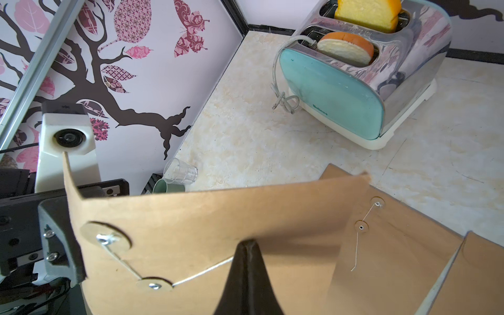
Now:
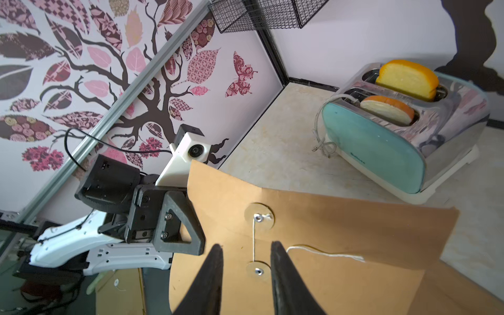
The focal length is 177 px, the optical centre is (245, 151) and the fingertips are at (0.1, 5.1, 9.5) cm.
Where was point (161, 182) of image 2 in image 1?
[40, 187]
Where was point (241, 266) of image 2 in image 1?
[132, 284]
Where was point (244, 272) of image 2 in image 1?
[139, 289]
